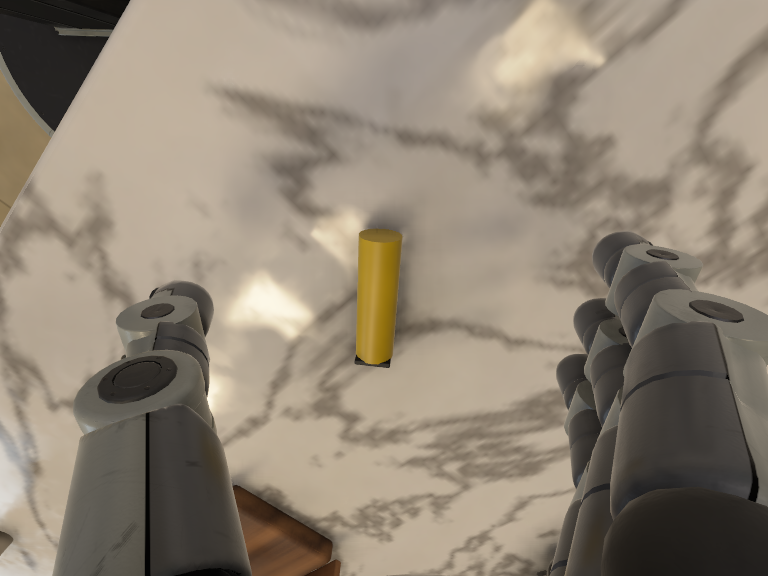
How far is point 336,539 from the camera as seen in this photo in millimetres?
372

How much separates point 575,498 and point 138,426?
129 mm

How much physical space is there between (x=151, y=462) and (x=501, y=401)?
258 mm

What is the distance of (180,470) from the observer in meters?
0.072

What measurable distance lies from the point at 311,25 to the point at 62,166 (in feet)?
0.547

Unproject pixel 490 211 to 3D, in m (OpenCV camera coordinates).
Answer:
(0.064, -0.046, 0.214)

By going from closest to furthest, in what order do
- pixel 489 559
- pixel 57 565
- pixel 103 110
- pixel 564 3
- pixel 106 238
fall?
pixel 57 565 → pixel 564 3 → pixel 103 110 → pixel 106 238 → pixel 489 559

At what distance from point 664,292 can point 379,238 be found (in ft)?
0.455

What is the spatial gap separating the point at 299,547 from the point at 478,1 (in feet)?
1.464

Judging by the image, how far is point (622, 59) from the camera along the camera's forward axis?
0.178 m

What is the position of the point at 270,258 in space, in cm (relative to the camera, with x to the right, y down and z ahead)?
(-7.4, -1.9, 23.1)

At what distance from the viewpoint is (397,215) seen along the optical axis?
216mm

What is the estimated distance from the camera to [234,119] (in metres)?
0.194

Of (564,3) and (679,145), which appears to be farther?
(679,145)

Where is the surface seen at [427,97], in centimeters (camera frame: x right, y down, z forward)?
(2.3, -10.1, 18.7)

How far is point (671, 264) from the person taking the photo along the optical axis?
108mm

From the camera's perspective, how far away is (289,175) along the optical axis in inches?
8.14

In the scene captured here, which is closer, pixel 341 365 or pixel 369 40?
pixel 369 40

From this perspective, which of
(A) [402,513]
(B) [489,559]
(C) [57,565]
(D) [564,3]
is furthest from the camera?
(B) [489,559]

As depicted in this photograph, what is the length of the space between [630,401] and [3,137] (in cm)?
171.7

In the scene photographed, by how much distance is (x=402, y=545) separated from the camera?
0.374 meters

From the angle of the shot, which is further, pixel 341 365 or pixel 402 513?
pixel 402 513

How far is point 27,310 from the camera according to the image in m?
0.253
